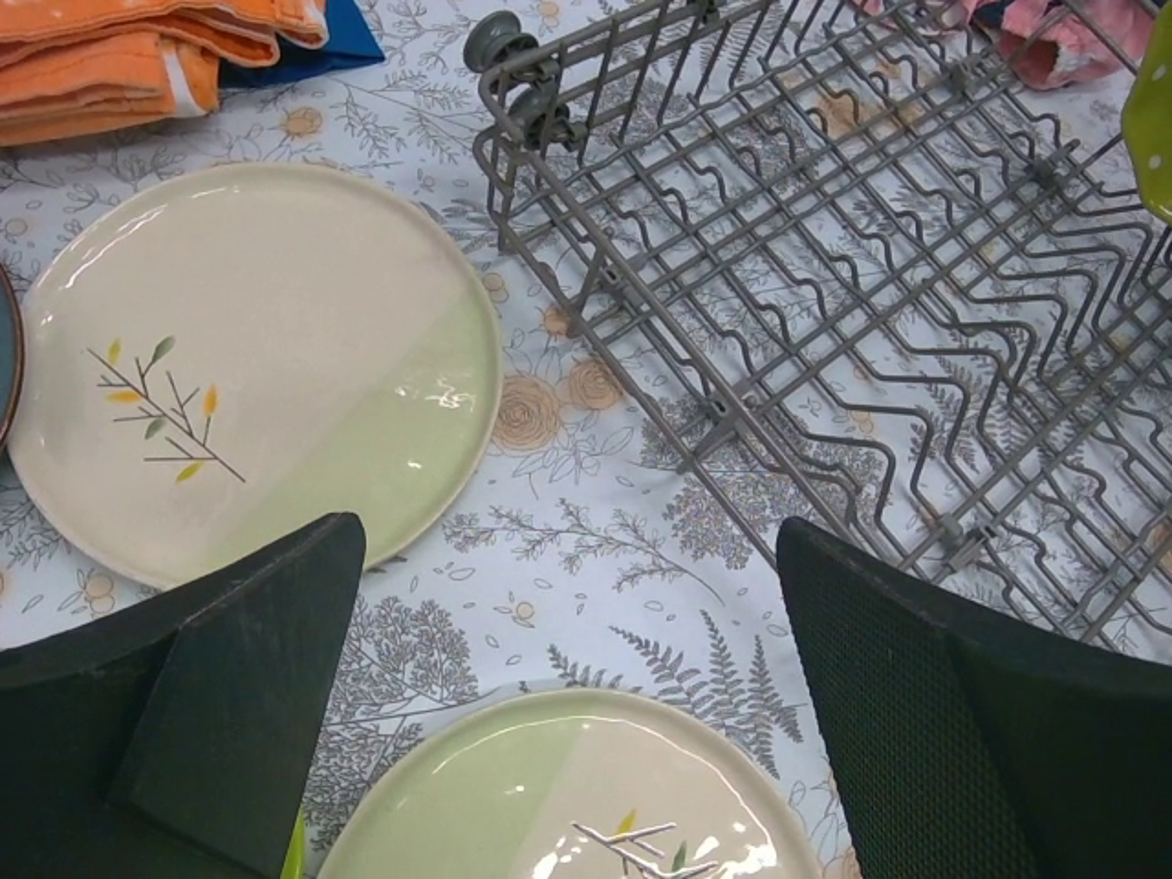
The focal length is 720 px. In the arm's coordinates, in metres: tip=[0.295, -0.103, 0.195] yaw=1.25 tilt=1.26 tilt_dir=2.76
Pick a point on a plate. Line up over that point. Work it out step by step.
Plate: at (266, 343)
Where the gripper would land: (491, 632)
Offset right in the image ≈ -0.110 m
Offset up in the image ≈ 0.124 m
Image right, in the arm's axes = (cos(yaw), sin(yaw)) = (cos(1.25), sin(1.25)) = (0.315, 0.949)
Image up, in the arm's axes = (-sin(yaw), cos(yaw)) = (-0.949, 0.315)
Move = offset right × image right + offset up × image up = -0.110 × (0.315, 0.949) + 0.124 × (-0.949, 0.315) = (-0.152, -0.065) m
New position = tip + move = (0.295, -0.103) + (-0.152, -0.065) = (0.143, -0.168) m
Distance to move = √((-0.152)² + (-0.065)²) = 0.165 m
Lined up to begin with (within 0.02 m)? 0.165 ≥ 0.02, so no
